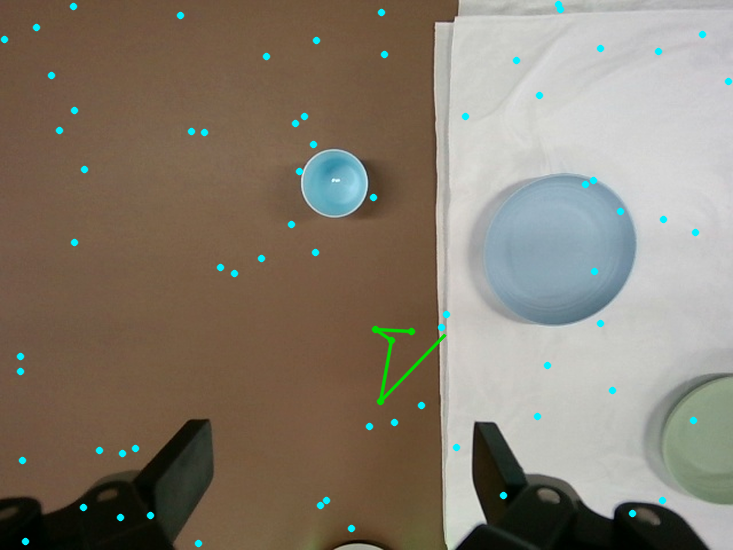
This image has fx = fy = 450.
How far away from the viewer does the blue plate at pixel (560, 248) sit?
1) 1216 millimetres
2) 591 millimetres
2)
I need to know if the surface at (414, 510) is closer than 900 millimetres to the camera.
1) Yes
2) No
1)
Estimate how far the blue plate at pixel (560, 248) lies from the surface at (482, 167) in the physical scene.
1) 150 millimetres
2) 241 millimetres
1)
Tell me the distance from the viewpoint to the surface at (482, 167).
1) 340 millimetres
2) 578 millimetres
2)
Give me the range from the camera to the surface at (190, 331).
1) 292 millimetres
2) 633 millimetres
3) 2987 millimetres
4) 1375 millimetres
2)
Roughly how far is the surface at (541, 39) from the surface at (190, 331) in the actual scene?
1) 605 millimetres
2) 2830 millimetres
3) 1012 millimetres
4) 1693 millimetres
1)
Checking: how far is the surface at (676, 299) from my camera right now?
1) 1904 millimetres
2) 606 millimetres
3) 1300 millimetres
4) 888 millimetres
2)
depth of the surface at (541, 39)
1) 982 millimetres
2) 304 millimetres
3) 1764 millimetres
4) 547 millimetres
4)
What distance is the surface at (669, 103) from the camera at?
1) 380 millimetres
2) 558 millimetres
2)
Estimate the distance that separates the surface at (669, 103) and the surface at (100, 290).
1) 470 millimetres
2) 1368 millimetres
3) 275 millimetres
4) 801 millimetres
4)
